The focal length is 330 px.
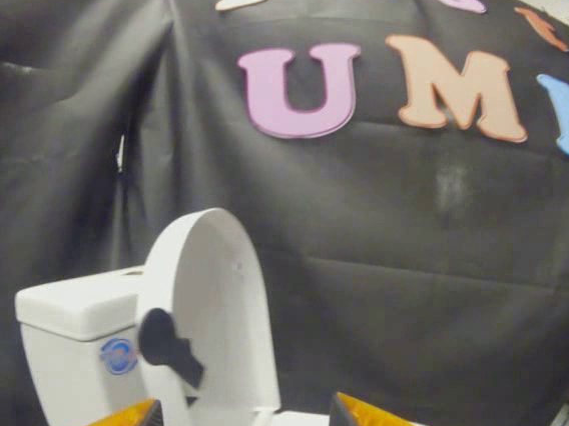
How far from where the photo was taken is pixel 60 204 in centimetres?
56.6

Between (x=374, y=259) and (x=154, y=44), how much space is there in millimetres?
899

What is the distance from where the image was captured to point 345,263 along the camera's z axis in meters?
0.745

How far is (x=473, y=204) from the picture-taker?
2.319 feet

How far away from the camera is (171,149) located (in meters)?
0.790

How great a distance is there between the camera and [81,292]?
27.4 centimetres

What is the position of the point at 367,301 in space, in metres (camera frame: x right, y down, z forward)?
(0.197, 0.228, 0.722)

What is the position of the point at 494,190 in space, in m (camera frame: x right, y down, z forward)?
(0.518, -0.094, 0.698)

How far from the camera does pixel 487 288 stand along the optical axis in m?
0.670

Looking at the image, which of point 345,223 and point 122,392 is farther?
point 345,223

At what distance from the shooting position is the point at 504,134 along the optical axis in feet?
2.255

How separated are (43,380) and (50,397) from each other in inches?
1.01

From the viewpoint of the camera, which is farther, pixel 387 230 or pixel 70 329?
pixel 387 230

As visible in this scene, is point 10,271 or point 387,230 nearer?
point 10,271

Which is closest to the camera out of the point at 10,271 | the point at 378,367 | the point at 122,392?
the point at 122,392

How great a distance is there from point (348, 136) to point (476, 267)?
1.542 ft

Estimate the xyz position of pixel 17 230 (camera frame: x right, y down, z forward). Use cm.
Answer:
(-51.1, 0.6, 48.6)

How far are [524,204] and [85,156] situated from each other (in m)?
1.039

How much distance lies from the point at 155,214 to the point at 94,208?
146mm

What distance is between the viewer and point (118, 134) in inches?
28.29

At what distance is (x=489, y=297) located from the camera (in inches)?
26.20

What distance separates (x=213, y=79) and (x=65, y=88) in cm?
41.1

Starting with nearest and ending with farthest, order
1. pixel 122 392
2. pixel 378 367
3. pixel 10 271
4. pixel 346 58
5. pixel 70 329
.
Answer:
pixel 70 329
pixel 122 392
pixel 10 271
pixel 378 367
pixel 346 58
